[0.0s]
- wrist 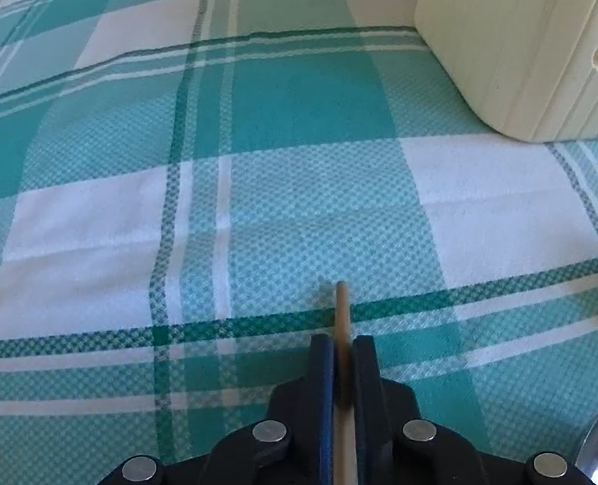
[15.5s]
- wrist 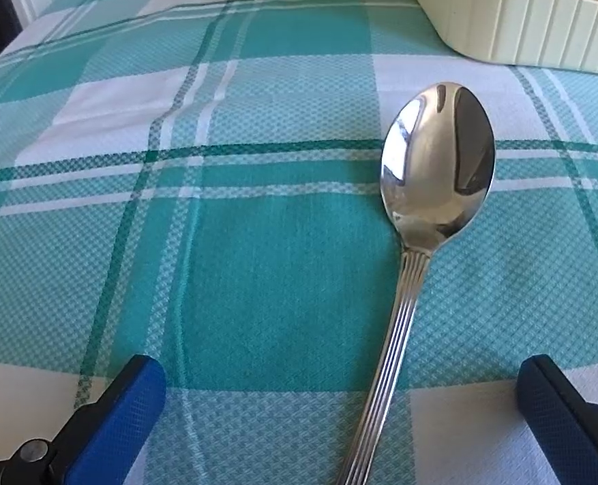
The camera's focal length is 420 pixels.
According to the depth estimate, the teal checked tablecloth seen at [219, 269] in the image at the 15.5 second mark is 13.3 cm from the camera.
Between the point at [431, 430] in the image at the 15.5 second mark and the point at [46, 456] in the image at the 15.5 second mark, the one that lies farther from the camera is the point at [431, 430] in the image at the 15.5 second mark.
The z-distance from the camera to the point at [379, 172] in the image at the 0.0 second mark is 16.4 cm.
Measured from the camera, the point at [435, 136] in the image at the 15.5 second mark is 13.9 cm away.
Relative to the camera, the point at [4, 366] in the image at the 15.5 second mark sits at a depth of 11.7 cm.
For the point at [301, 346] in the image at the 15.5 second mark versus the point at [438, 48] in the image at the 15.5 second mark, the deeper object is the point at [438, 48] in the image at the 15.5 second mark.
